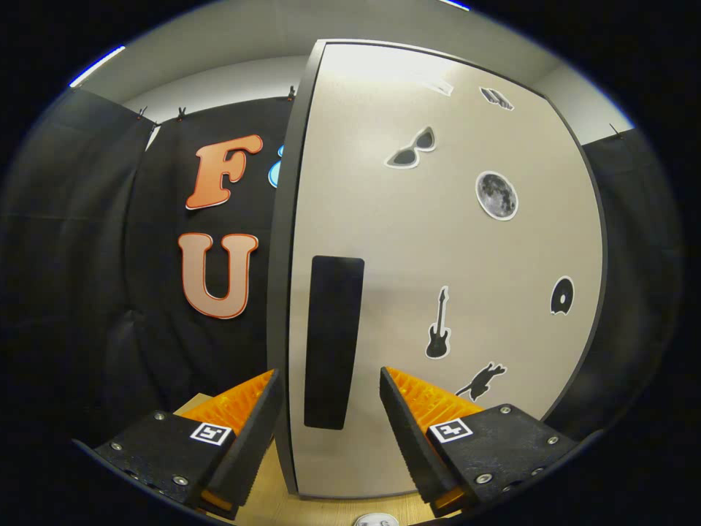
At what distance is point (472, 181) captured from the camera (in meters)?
0.171

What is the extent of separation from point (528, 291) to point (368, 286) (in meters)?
0.147

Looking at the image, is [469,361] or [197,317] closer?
[469,361]

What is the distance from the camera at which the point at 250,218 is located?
723 mm

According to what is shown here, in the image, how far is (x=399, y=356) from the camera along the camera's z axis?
0.167 metres

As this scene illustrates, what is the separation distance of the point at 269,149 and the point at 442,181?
76.0 cm

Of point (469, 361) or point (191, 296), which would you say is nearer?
point (469, 361)

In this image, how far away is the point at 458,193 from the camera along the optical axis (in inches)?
6.73

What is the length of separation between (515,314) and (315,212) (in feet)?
0.637

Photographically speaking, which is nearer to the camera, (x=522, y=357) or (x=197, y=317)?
(x=522, y=357)

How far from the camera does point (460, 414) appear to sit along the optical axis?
0.250 ft

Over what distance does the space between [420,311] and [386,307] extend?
0.027 m

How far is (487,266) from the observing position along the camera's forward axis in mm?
170

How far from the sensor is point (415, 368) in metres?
0.167

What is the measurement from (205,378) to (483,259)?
1.051 metres

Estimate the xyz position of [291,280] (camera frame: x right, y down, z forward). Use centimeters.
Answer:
(-4.2, 1.4, 16.6)

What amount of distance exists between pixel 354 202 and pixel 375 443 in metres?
0.243

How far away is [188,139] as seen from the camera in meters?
0.760

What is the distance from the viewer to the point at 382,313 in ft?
0.551

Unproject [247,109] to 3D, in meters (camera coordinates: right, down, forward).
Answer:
(-0.416, -0.765, 0.745)

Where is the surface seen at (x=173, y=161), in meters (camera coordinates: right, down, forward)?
(-0.772, -0.542, 0.757)
